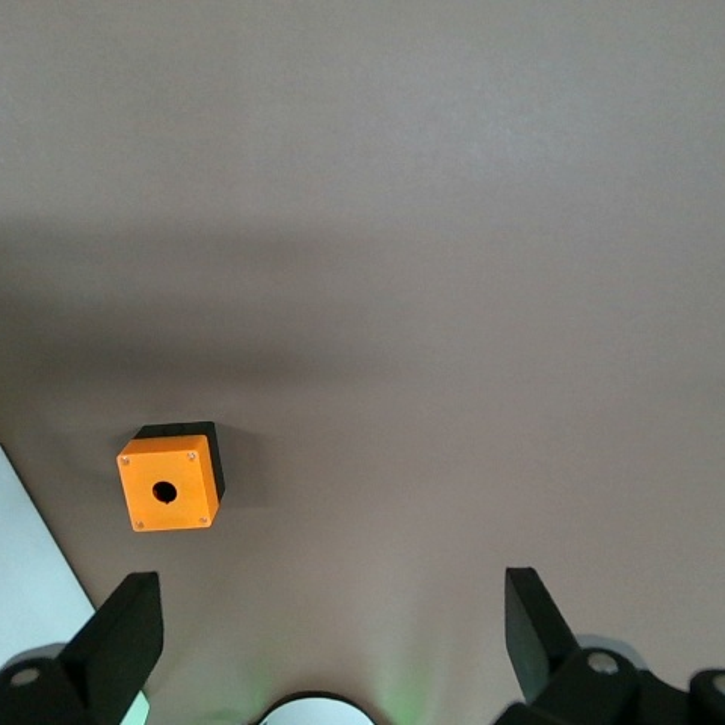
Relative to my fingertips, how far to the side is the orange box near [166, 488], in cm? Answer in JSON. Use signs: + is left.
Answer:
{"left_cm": 17.1}
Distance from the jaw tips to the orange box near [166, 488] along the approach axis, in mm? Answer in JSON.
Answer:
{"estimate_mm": 356}
